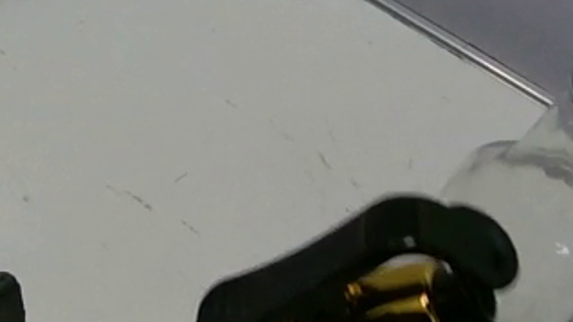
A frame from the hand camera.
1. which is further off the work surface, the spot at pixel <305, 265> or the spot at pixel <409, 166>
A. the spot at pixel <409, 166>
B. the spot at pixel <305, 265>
B. the spot at pixel <305, 265>
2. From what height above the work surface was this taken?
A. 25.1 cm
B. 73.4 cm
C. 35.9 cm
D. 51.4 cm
C. 35.9 cm
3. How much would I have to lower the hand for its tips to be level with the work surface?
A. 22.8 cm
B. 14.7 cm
A. 22.8 cm
